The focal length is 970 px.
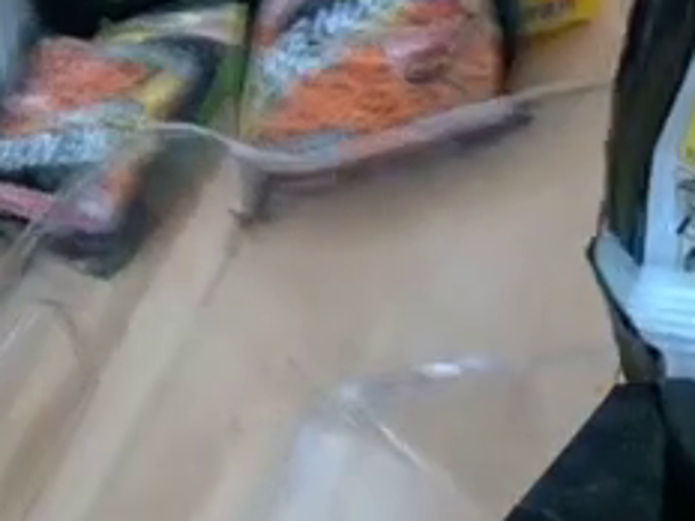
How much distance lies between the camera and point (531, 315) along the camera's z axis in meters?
0.304

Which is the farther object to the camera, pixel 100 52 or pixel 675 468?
pixel 100 52

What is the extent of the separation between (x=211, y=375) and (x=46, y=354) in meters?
0.115

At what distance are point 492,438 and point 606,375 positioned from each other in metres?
0.038

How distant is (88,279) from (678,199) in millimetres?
412

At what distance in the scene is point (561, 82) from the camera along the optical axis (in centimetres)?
38.8

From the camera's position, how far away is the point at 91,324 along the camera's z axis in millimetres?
463

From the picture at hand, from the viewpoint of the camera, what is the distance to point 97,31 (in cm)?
67.2

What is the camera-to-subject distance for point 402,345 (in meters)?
0.331

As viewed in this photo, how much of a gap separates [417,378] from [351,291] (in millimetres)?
63

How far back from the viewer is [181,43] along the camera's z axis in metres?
0.515

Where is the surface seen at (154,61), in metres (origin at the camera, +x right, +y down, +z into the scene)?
(-0.092, -0.099, 0.511)

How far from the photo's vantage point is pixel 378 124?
1.269 feet

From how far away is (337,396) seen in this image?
332 mm

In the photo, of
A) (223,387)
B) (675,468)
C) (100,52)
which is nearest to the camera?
(675,468)

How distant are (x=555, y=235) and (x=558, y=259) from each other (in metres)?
0.012

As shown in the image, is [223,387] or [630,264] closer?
[630,264]

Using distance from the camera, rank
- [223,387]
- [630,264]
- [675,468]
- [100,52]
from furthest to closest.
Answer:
[100,52] > [223,387] > [630,264] > [675,468]

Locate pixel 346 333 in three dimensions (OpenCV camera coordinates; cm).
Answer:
(0.1, 2.6, 35.3)

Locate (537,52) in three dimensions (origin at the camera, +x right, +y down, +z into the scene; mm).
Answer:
(83, -91, 415)

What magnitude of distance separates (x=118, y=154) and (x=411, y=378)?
9.57 inches

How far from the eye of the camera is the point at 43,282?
0.520 meters
